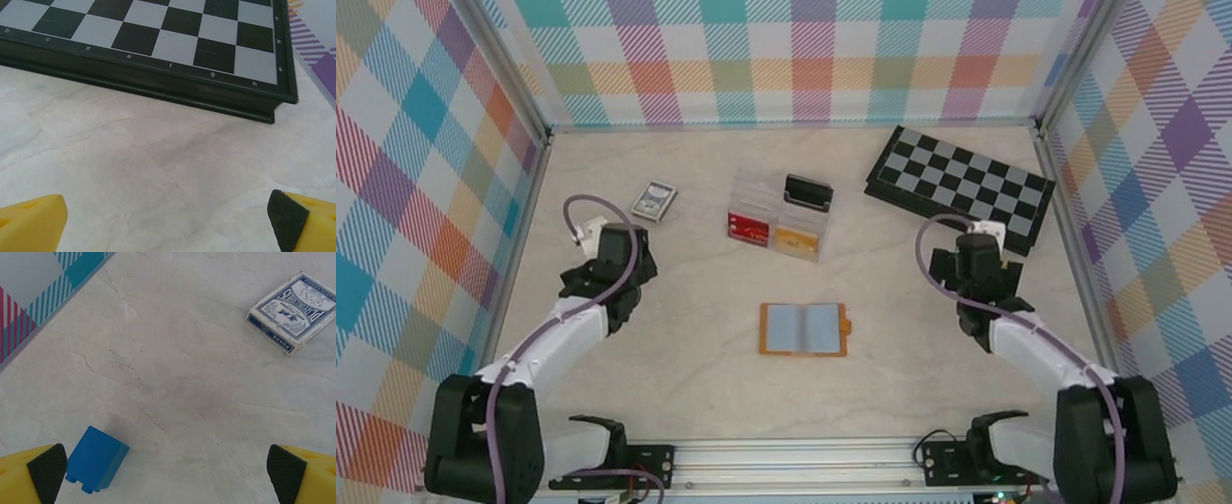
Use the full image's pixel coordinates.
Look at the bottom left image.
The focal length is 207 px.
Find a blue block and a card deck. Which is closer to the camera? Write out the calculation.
Blue block: pixel (97, 459), depth ~ 16.0 cm
Card deck: pixel (293, 312), depth ~ 22.0 cm
Depths: 16.0 < 22.0
Answer: blue block
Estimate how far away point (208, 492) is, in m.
0.173
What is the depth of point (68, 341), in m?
0.248
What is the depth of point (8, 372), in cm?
23.6
